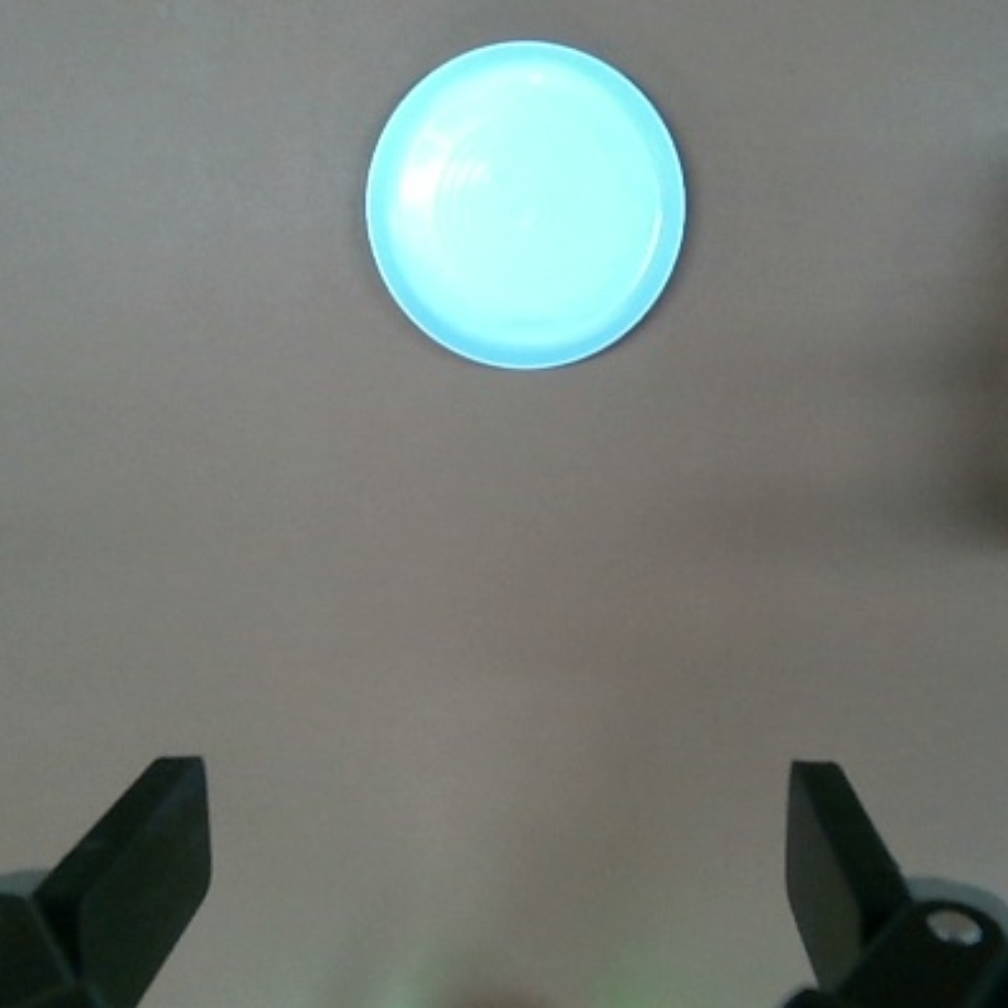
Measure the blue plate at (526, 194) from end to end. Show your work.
Physical size ~ 18.6 cm
Opposite edges: (525, 41), (525, 366)
Apparent size = 366 - 41 = 325 px
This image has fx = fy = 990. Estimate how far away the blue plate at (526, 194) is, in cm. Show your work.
Depth = focal length * physical size / apparent size = 990 * 18.6 / 325 = 56.7 cm
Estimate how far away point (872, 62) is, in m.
0.56
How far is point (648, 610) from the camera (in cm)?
63.8
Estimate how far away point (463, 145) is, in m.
0.57
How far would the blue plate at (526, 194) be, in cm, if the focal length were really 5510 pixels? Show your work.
Depth = focal length * physical size / apparent size = 5510 * 18.6 / 325 = 315.3 cm
